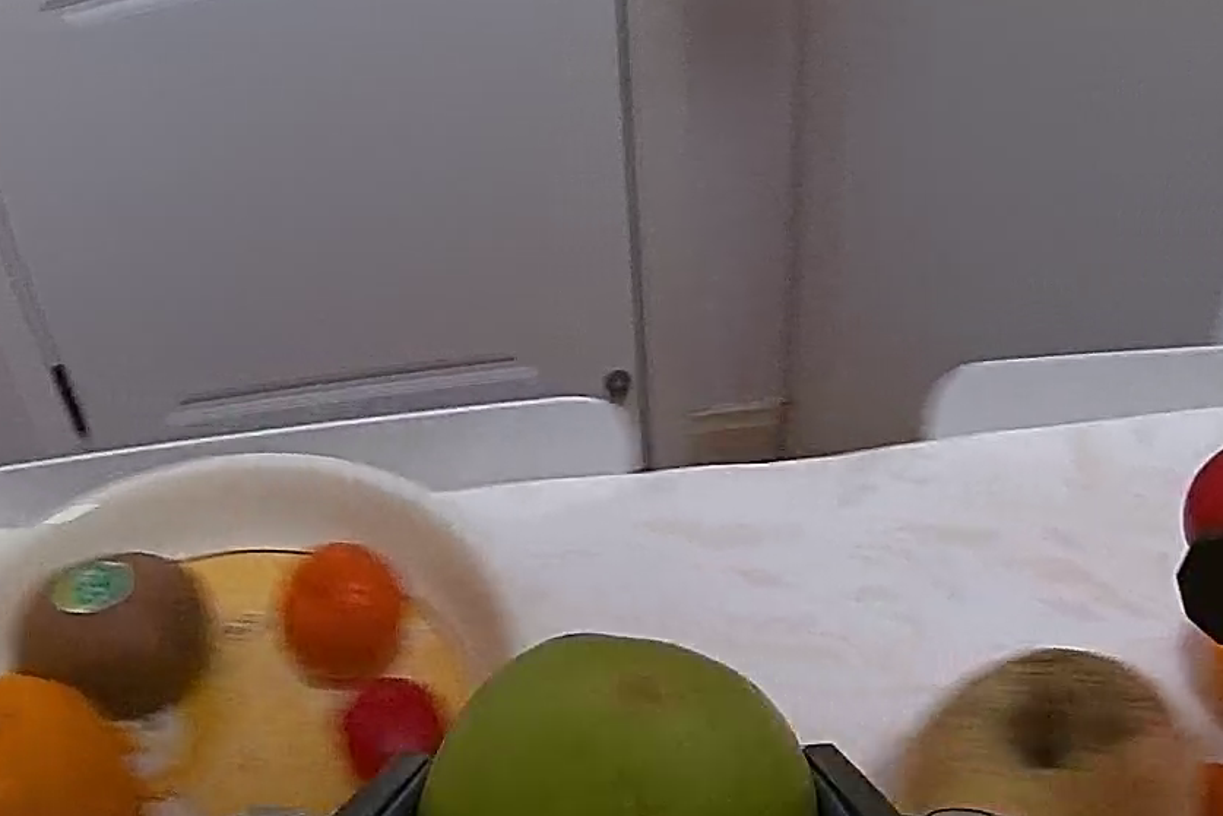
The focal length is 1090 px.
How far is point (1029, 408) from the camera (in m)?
0.363
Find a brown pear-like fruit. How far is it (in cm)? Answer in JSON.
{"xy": [1044, 752], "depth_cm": 21.5}
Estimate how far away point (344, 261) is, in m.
1.227
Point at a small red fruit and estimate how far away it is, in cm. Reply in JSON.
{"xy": [393, 726], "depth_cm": 26.3}
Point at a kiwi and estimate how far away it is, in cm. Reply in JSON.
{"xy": [116, 635], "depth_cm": 27.7}
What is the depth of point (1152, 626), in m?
0.309
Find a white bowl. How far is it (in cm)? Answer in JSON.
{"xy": [401, 511], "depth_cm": 32.0}
